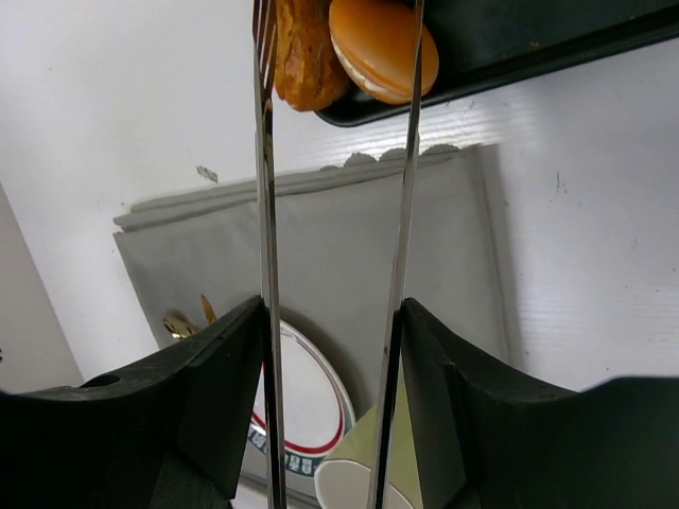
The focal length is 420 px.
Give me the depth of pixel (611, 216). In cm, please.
24.3 centimeters
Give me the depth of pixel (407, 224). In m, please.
0.289 meters
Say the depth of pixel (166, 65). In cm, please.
40.3 centimeters
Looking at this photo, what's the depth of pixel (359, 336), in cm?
37.1 centimeters
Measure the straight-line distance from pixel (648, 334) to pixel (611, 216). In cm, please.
7.7 centimeters
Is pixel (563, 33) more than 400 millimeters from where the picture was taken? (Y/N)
N
